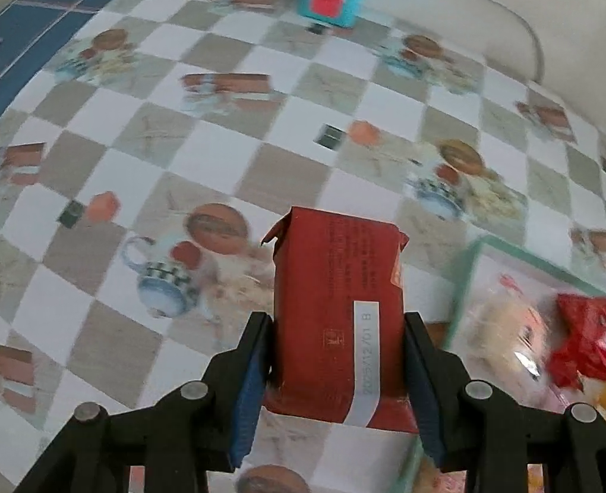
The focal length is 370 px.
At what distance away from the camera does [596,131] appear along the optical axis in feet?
1.259

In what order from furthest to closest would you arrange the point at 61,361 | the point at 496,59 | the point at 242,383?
the point at 496,59, the point at 61,361, the point at 242,383

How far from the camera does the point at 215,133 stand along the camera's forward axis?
31.6 cm

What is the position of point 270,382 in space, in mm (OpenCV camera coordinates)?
(-10, 41, 106)

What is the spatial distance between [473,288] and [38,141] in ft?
1.404

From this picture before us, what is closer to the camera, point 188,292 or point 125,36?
point 188,292

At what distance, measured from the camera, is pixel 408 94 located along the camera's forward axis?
0.361 meters

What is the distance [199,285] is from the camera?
26.6 centimetres

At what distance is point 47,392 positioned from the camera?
218 mm

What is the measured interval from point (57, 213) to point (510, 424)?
342 mm

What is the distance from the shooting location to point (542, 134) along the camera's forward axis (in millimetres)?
371

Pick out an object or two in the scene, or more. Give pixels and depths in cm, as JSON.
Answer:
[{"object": "checked tablecloth", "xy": [155, 118], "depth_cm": 31.6}, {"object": "red rectangular foil snack packet", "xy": [338, 314], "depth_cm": 10.6}]

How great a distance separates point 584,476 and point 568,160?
45.3 cm

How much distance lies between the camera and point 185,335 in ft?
0.826

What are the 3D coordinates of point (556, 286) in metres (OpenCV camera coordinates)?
(0.242, 0.042, 0.287)

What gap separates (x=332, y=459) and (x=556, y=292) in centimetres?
25.6

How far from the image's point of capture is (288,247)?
11.2 cm

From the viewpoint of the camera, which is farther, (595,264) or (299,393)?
(595,264)
